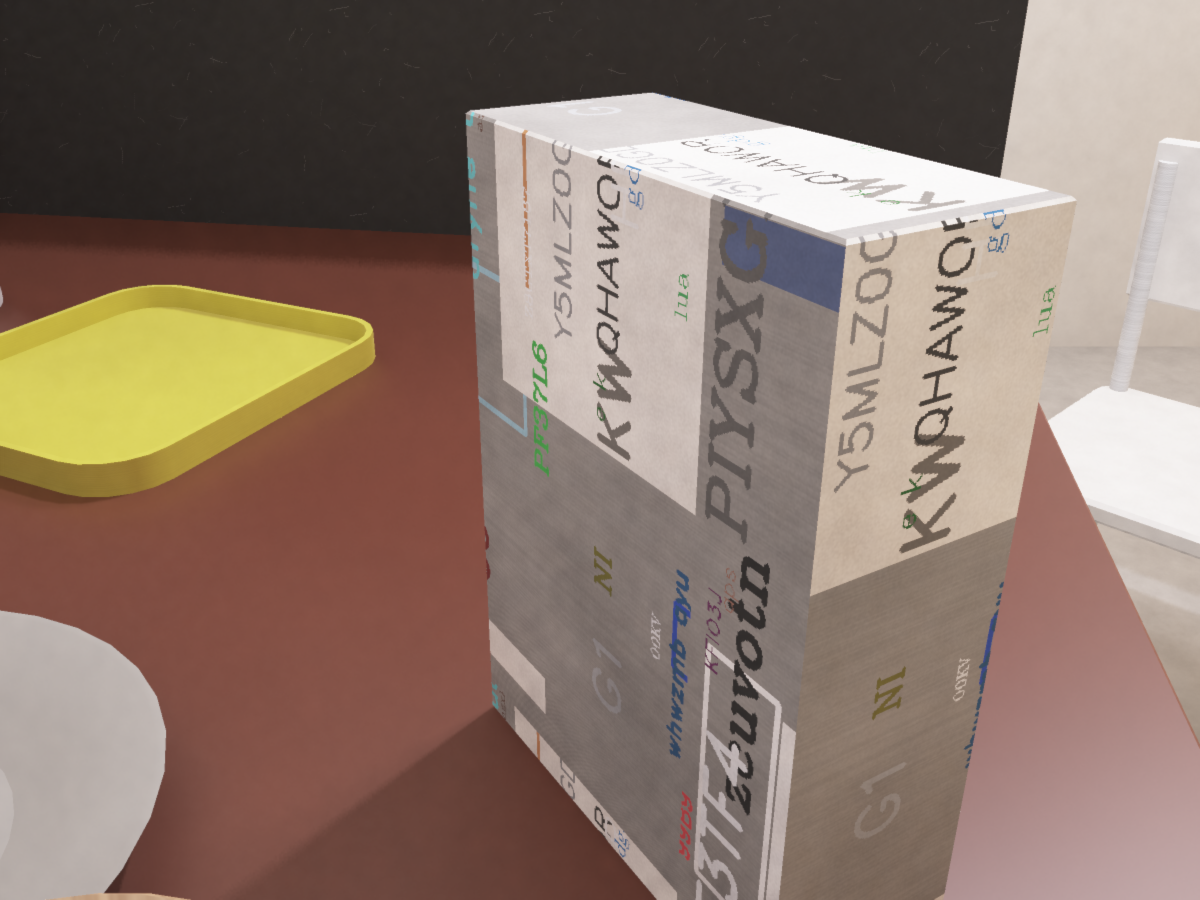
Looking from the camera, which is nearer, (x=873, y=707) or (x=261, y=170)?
(x=873, y=707)

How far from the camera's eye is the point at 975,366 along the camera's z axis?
224 millimetres

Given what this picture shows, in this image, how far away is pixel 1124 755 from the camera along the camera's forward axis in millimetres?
369

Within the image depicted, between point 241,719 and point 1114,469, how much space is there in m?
1.449

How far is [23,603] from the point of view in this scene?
444 millimetres

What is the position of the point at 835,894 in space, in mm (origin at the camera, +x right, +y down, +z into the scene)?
(56, 106, 273)

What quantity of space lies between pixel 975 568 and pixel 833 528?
0.167 feet

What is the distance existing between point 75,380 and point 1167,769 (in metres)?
0.564

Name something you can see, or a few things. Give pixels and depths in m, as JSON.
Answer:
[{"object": "tray", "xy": [159, 383], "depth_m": 0.633}]

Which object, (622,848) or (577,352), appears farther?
(622,848)

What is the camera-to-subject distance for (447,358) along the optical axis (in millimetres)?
677

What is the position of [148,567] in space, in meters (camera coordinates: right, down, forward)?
(-0.185, 0.048, 0.468)

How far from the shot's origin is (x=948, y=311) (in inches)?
8.40

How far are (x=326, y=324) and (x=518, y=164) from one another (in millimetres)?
440

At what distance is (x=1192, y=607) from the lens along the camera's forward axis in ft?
6.844

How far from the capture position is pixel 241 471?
0.545 m

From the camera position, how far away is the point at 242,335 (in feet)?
2.300

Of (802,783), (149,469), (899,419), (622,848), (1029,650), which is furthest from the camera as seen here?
(149,469)
